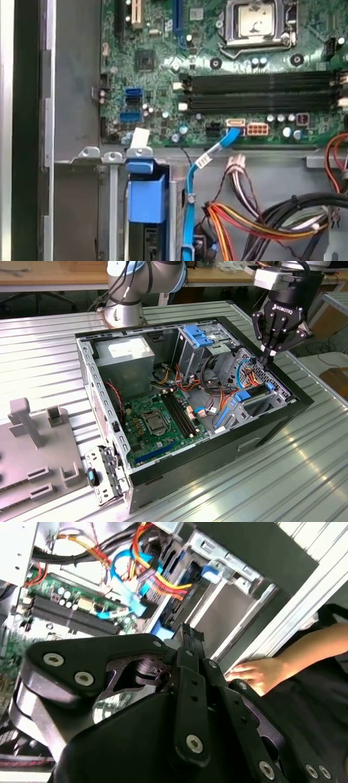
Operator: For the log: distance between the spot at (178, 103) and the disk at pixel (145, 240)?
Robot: 17.9 centimetres
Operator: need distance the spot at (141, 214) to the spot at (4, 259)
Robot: 27.5 centimetres
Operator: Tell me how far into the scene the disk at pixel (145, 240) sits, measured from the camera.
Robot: 22.5 centimetres
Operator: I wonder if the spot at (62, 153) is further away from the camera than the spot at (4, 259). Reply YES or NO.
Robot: NO
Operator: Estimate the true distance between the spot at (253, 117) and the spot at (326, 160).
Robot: 7.5 centimetres
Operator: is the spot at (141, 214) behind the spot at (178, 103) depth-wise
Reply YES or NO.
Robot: NO
